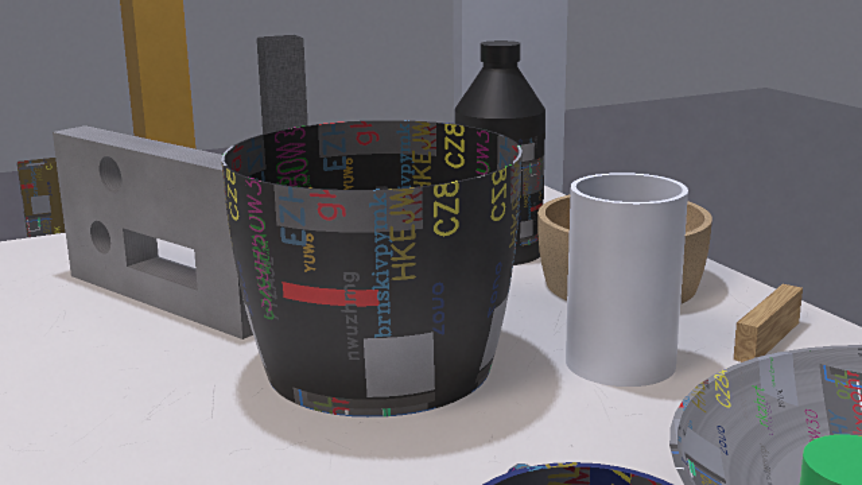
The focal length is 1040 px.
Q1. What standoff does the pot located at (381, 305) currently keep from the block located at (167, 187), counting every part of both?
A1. 0.011 m.

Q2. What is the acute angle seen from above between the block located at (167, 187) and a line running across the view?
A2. 39 deg.

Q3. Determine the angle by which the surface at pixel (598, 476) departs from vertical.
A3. 0 deg.

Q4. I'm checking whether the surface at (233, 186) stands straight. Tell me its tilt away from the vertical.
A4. 1 deg.

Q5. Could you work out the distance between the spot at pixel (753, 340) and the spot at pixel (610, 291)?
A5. 0.103 m.

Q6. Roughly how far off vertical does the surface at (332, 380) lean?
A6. 12 deg.

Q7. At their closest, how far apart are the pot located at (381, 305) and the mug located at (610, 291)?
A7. 0.029 m.

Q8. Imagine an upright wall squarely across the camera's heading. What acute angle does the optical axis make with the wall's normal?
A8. 18 deg.

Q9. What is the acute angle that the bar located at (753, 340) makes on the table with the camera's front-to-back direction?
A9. 37 deg.

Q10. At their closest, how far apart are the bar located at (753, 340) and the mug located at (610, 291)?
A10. 0.036 m.

